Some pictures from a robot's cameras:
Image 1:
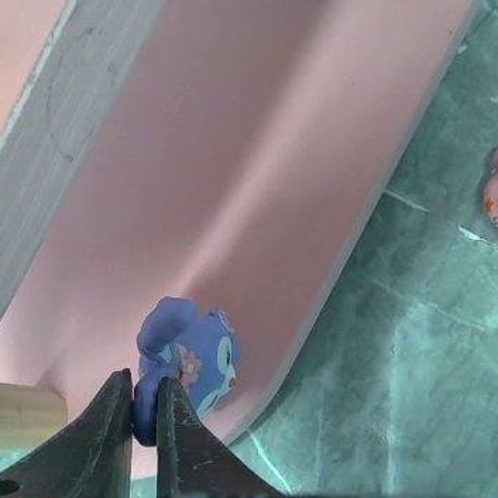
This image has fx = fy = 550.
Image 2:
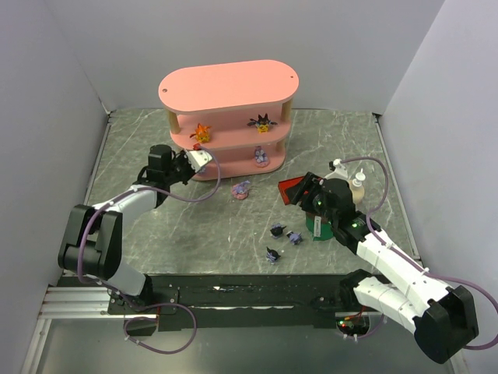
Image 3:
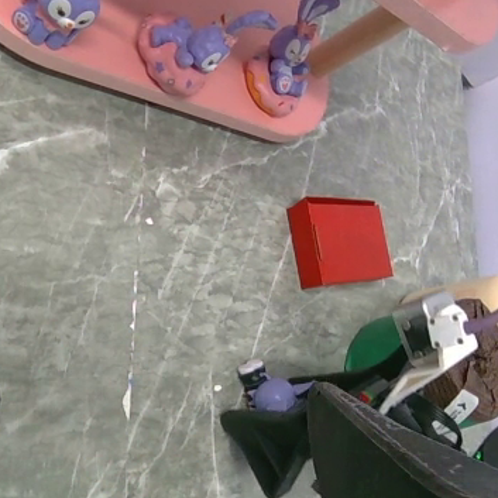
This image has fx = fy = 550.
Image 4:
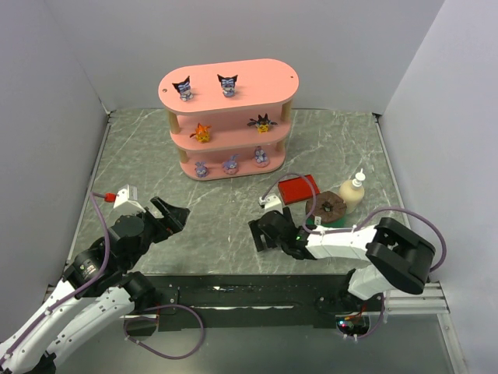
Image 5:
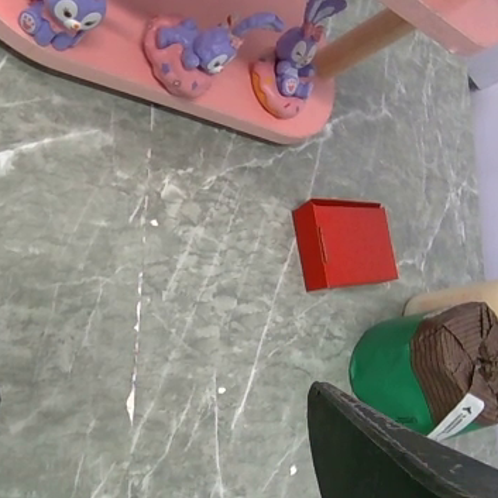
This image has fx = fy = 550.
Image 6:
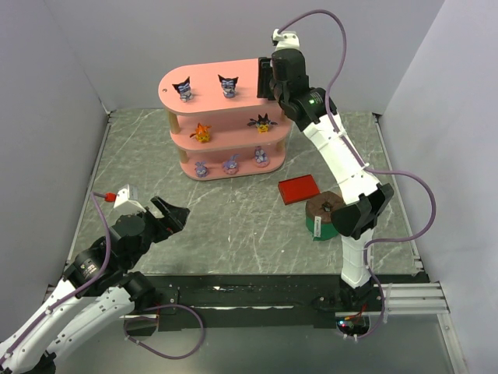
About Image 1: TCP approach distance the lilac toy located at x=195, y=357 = 0.7 inches.
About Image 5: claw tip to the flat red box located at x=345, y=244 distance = 17.2 inches.
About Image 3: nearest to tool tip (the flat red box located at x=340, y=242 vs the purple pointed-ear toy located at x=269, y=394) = The purple pointed-ear toy.
